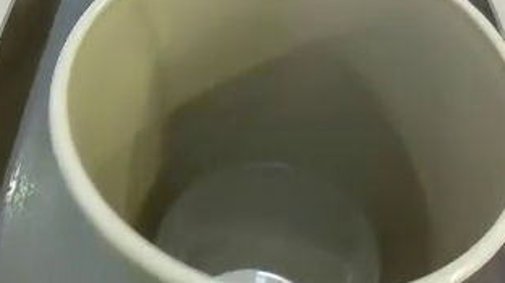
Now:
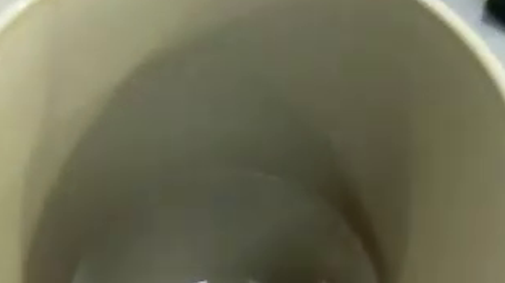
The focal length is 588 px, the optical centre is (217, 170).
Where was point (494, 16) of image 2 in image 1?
out of view
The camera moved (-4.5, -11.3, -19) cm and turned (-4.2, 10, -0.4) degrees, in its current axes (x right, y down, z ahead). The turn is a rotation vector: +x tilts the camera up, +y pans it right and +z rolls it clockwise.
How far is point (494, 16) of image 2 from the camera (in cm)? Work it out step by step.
Same point in image 1: out of view, so can't triangulate
Depth ~ 209.2 cm
